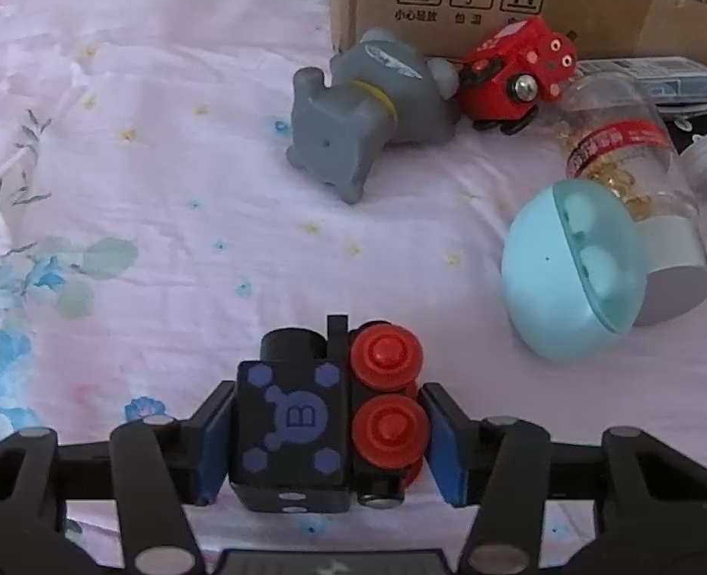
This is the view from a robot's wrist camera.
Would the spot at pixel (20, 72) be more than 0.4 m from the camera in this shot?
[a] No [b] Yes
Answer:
a
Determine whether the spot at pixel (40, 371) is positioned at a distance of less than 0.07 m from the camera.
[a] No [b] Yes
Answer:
a
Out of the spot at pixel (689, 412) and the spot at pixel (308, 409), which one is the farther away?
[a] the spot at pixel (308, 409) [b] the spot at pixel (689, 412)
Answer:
b
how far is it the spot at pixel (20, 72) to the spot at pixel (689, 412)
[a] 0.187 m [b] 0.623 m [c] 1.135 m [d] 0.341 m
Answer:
d
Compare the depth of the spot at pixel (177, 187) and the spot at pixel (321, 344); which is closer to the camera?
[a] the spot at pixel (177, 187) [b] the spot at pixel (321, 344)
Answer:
b
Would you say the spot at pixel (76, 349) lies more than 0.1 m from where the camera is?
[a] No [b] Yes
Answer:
b
